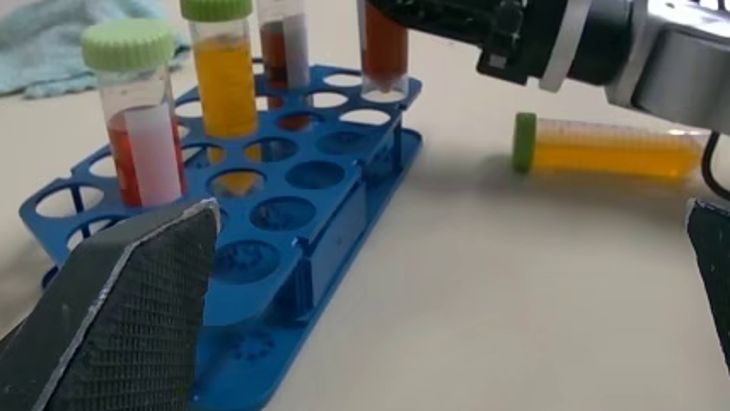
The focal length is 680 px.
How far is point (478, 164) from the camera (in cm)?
41.5
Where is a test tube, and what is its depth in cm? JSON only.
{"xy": [127, 52], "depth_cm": 25.0}
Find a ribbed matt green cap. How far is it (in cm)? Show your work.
Location: (217, 0)
Edge pixels: (179, 1), (251, 1)
Span in pixels = 251 - 179 = 72 px
Real span ≈ 3.3 cm
Distance from the camera = focal length · real span / span in pixels = 680 · 3.3 / 72 = 31.2 cm
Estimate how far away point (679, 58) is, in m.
0.328
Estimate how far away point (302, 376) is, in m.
0.259
